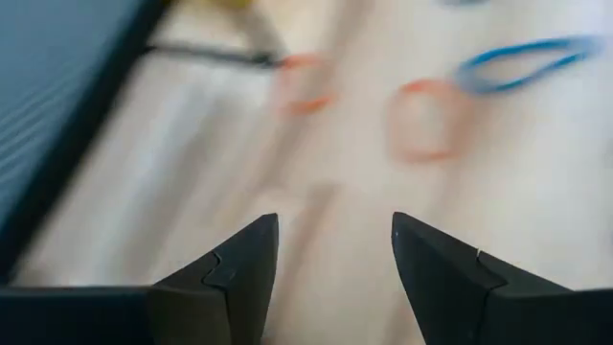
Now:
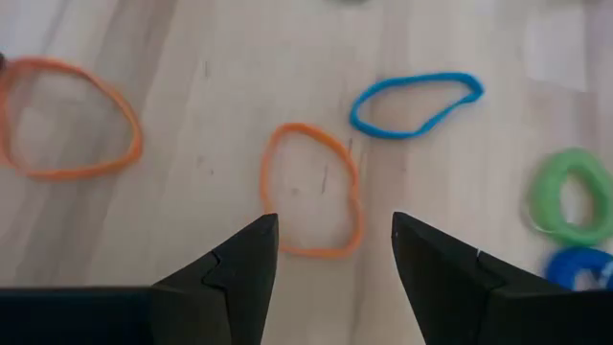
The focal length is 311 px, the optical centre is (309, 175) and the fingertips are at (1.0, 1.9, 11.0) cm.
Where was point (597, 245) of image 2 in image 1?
out of view
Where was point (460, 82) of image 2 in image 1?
[562, 47]
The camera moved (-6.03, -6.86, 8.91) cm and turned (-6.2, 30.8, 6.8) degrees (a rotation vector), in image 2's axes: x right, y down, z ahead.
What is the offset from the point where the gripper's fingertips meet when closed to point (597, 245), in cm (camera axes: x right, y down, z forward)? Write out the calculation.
Match in image 1: out of view, so can't triangulate
Depth by eye ≈ 16.2 cm
Right of the camera ≈ 15.2 cm
Down from the camera ≈ 3.7 cm
From the fingertips = (right, down, depth) − fingertips = (15.2, 3.7, 16.2) − (1.0, 1.9, 11.0) = (14.2, 1.8, 5.2) cm
Between the fingers? no
